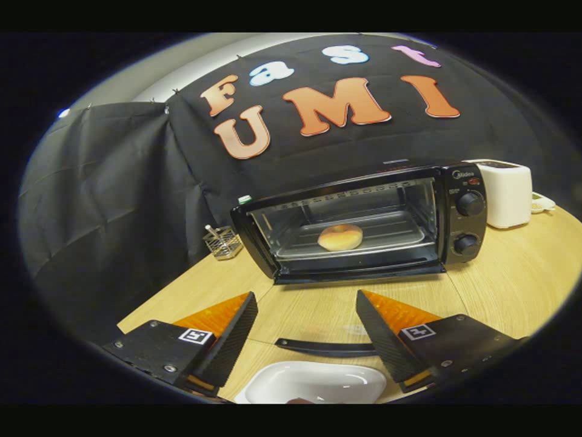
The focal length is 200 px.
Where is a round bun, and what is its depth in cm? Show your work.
Location: (340, 237)
Opposite edges: (317, 239), (363, 235)
Size in the image = sqrt((363 - 317)**2 + (239 - 235)**2) = 46 px
Real size ~ 7.2 cm
Depth = focal length * real size / size in the image = 200 * 7.2 / 46 = 31.3 cm
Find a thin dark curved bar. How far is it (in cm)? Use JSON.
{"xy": [327, 348], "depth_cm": 18.3}
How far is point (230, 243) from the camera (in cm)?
61.9
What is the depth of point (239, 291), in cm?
39.4
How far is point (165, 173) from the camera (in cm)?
84.2
